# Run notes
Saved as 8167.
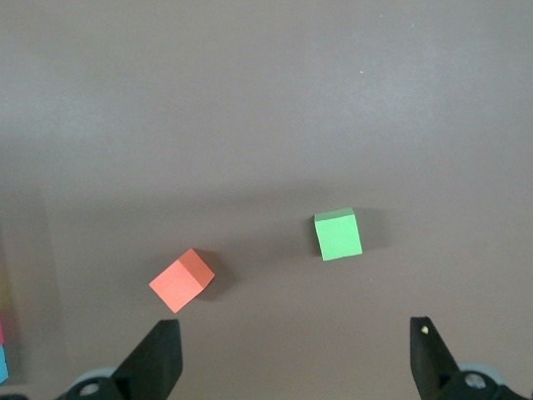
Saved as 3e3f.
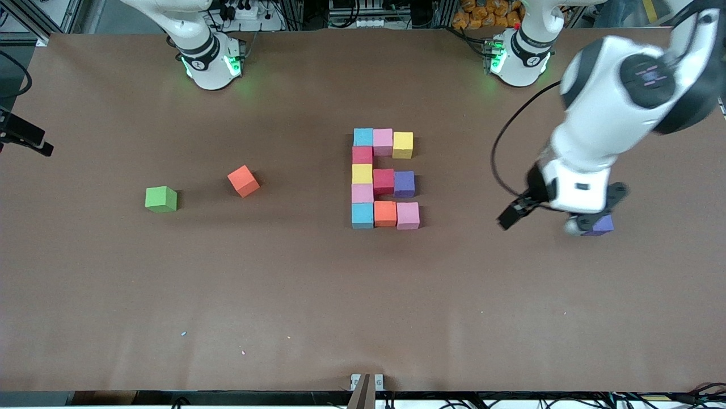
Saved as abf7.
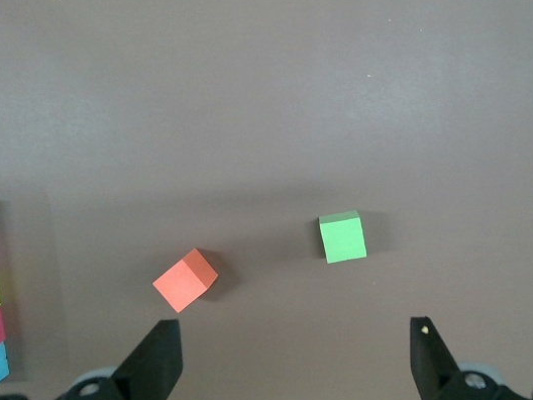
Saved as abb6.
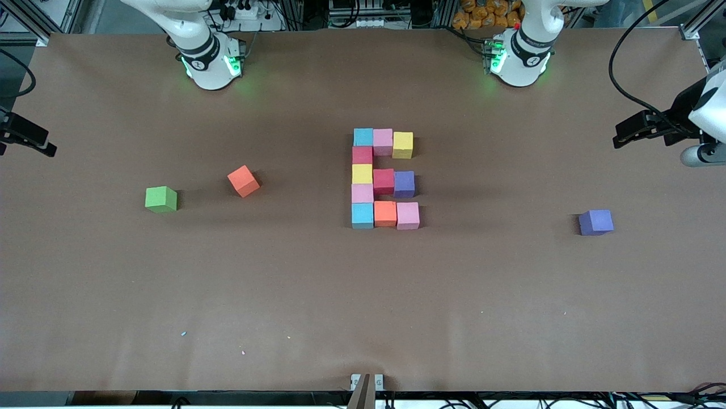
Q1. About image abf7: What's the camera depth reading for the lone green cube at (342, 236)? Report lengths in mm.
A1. Estimated at 565 millimeters.

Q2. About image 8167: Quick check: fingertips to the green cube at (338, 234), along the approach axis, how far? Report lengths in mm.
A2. 396 millimeters forward.

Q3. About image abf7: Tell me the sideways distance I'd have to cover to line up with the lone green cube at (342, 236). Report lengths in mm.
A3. Close to 44 millimeters right.

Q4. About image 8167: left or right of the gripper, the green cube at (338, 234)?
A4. I'd say right.

